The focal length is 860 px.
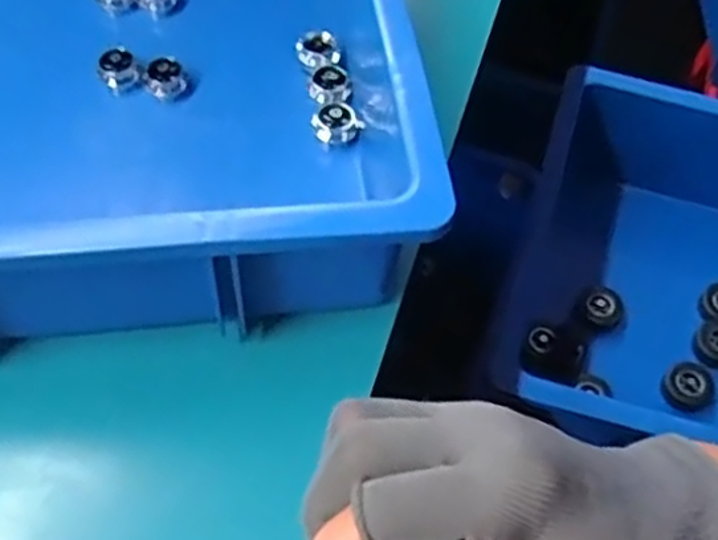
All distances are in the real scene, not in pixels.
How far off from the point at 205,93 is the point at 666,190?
45.7 cm

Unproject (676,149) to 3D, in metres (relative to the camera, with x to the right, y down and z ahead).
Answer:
(0.271, -0.103, 0.743)

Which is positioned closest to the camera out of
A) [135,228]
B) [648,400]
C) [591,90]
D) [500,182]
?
[135,228]

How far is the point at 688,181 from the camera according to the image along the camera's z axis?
765 mm

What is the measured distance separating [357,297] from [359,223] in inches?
3.57

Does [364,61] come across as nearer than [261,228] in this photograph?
No

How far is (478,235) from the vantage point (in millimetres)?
1112

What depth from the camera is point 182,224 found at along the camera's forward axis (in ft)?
1.128

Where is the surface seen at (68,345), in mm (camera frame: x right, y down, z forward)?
(-139, 36, 411)

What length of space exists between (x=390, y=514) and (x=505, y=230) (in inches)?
32.73

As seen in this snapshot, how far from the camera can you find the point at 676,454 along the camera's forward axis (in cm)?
33.8

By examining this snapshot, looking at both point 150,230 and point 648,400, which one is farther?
point 648,400

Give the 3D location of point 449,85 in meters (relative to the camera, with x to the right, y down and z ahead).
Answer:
(0.059, -0.119, 0.564)

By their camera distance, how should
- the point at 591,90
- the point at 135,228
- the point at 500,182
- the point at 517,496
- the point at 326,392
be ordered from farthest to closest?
1. the point at 500,182
2. the point at 591,90
3. the point at 326,392
4. the point at 135,228
5. the point at 517,496

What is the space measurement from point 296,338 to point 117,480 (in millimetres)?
116

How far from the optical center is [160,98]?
1.611ft

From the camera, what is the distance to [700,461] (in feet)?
1.095

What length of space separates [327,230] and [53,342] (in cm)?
15.6

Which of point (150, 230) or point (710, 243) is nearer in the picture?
point (150, 230)

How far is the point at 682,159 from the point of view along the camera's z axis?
74.9 cm

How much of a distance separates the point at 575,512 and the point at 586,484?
0.42 inches

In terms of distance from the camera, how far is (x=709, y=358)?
0.685 meters

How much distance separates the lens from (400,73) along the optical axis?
15.62 inches
